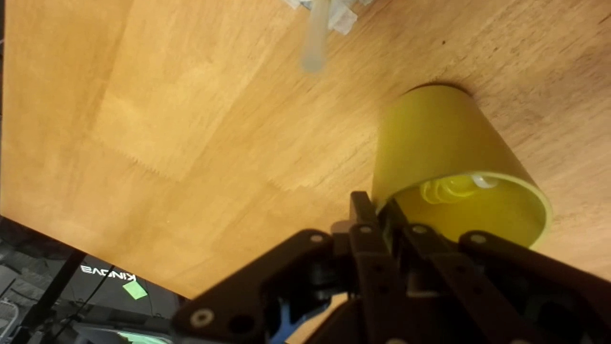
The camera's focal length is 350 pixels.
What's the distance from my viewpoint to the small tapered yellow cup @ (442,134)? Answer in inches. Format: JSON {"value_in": 6.1}
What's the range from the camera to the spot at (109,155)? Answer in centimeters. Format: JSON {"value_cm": 29.6}
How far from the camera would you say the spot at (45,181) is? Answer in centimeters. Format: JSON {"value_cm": 34.0}
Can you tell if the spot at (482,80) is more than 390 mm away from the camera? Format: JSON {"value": false}
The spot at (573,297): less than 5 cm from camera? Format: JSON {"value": false}
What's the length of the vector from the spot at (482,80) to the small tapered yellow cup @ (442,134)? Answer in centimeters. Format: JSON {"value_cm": 6.4}
